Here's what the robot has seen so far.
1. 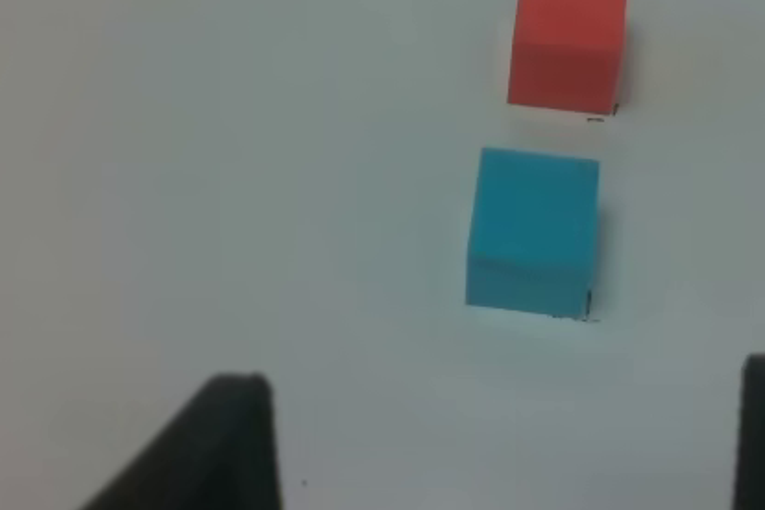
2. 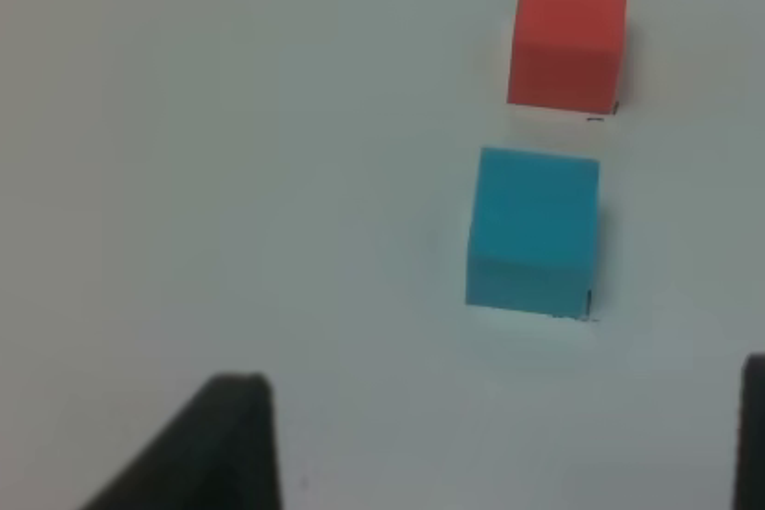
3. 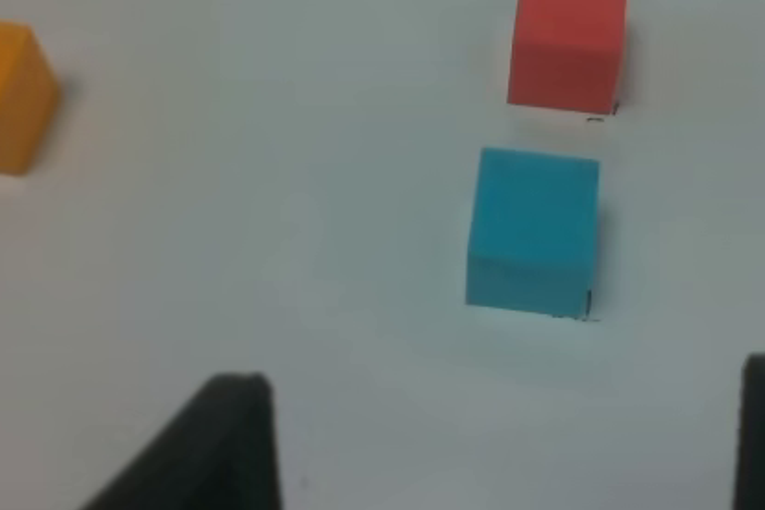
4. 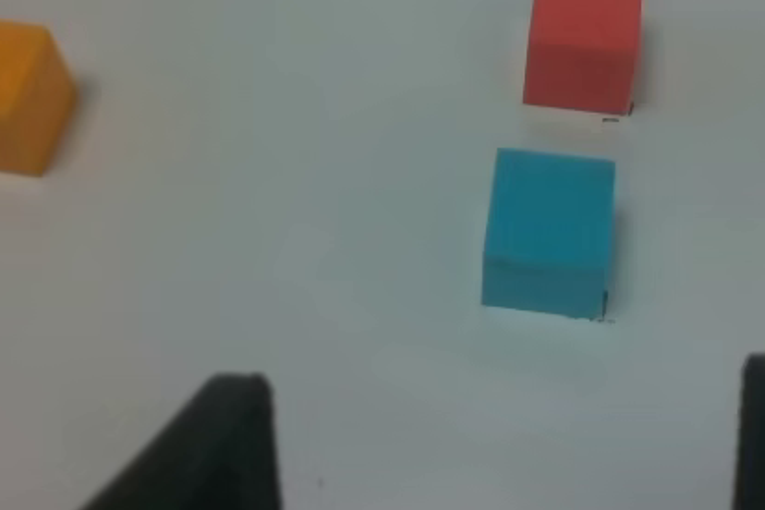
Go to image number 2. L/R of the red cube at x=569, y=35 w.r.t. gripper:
Right
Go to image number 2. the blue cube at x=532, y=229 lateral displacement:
Right by 28mm
